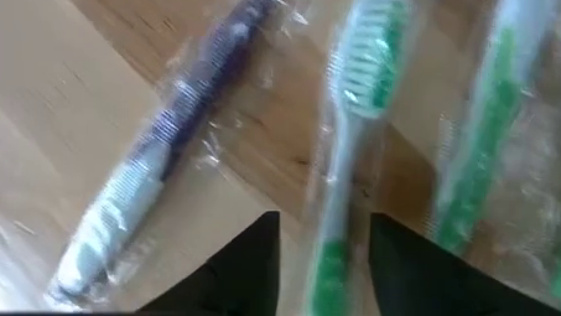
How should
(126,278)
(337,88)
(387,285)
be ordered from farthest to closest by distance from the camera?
(126,278)
(337,88)
(387,285)

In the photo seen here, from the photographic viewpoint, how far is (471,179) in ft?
0.35

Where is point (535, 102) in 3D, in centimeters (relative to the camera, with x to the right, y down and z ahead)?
(6.6, -1.4, 10.1)

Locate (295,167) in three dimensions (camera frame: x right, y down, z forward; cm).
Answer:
(0.5, 0.3, 12.1)

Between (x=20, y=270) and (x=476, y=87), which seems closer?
(x=476, y=87)

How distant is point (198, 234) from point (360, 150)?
2.30 inches

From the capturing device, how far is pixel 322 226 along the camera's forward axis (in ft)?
0.40

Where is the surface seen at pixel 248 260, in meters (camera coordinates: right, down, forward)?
(-0.006, 0.020, 0.076)

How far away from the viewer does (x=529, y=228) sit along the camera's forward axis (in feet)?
0.34

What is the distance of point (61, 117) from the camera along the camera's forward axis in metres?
0.14

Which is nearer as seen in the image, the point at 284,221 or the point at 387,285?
the point at 387,285

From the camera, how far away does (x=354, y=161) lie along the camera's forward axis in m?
0.12

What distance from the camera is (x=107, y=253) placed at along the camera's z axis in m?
0.13

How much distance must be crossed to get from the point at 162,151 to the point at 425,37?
0.09 m

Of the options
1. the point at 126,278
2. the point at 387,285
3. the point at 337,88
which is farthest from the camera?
the point at 126,278

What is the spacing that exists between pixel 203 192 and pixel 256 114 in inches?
1.19

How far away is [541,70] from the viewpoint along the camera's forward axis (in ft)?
0.33

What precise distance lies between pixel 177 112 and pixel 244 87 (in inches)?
0.89

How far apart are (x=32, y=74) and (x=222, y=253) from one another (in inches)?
4.17

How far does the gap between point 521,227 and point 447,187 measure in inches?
0.86

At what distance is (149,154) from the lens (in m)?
0.13

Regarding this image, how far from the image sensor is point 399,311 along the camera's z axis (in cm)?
8.4

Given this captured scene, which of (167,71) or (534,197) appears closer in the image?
(534,197)
